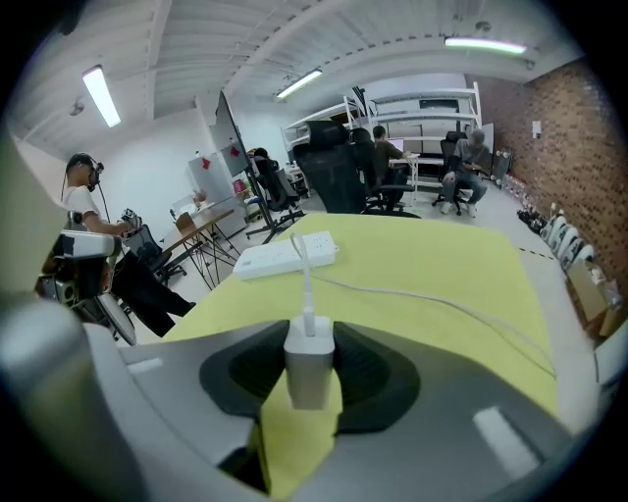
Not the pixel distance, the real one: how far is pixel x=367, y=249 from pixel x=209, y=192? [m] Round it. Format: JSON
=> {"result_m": 2.68}
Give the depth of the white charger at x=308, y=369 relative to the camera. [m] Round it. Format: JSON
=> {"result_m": 0.08}
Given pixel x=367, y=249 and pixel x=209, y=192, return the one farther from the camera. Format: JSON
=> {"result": "pixel x=209, y=192"}
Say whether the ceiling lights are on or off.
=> switched on
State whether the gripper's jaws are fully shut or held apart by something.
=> The jaws are held partly open by an object between them.
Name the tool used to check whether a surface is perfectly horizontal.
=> a spirit level
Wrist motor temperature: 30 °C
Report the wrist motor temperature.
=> The wrist motor temperature is 30 °C.
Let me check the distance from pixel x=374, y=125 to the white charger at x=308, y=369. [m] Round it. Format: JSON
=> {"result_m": 3.61}
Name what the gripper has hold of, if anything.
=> a white charger with a cable
